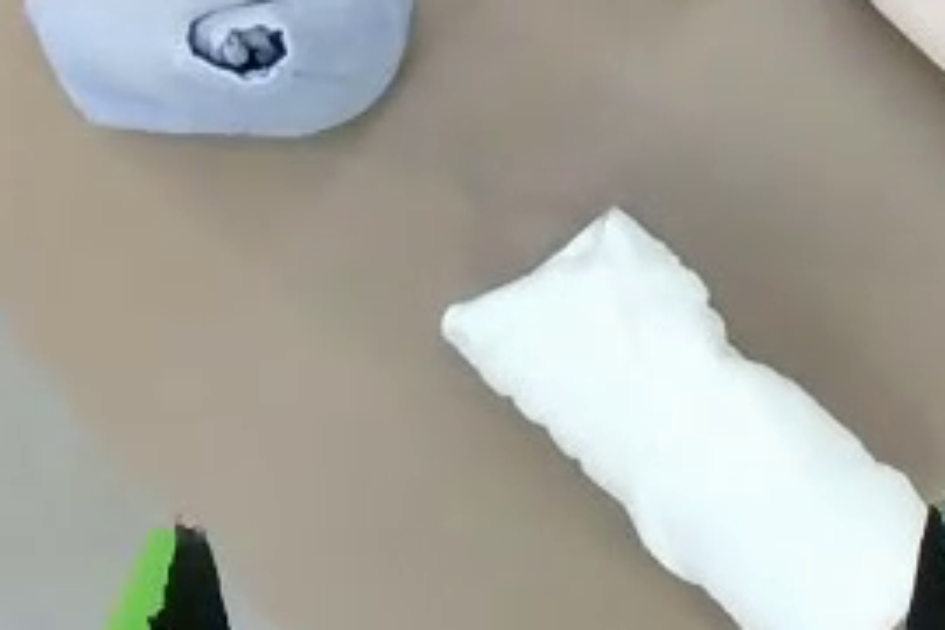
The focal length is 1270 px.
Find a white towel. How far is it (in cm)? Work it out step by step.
Location: (754, 491)
Edge pixels: (629, 513), (768, 369)
Apparent span = √((768 − 629)² + (513 − 369)²) = 200 px
Real span ≈ 8.0 cm
Depth = focal length × real span ÷ apparent span = 1270 × 8.0 ÷ 200 = 50.8 cm
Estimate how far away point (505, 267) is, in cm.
57.8
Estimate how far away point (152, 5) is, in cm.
51.9
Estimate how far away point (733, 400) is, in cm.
49.2
